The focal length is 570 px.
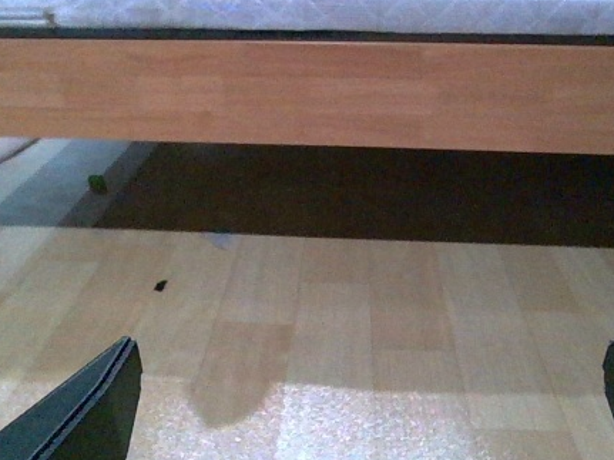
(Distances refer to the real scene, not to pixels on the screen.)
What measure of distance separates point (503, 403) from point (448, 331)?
6.31 inches

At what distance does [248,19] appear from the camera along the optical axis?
34.20 inches

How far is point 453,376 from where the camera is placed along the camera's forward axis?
0.827 meters

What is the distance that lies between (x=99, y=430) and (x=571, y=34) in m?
0.945

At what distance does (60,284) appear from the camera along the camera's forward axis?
1.030 metres

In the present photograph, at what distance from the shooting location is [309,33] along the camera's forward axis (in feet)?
2.897

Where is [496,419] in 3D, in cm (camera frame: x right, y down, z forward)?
(25.5, 25.6, 75.3)

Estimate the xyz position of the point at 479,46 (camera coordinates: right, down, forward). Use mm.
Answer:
(259, -277, 845)

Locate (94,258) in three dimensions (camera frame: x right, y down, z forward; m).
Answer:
(-0.407, 0.055, 1.098)

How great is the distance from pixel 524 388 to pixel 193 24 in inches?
29.06

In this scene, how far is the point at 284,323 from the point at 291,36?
0.459 m

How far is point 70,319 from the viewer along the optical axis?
37.27 inches

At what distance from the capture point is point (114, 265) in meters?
1.074

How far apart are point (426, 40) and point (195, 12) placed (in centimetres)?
35.8

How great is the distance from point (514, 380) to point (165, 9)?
0.766 m

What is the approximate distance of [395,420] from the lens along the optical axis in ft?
2.492

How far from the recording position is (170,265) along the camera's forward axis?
1.071 m

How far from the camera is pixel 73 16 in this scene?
893 mm
